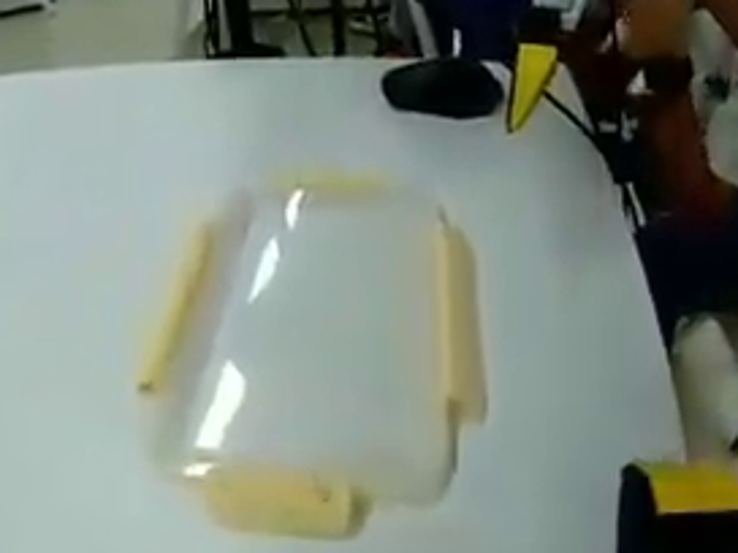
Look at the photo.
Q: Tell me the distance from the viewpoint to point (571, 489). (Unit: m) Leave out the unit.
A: 0.232
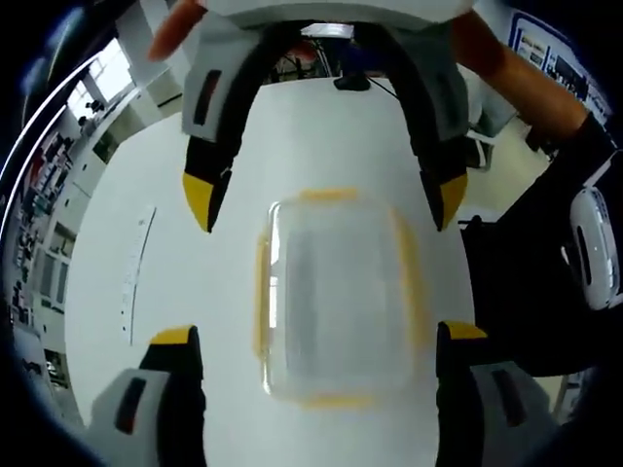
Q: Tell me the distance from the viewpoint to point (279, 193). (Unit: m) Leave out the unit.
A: 0.318
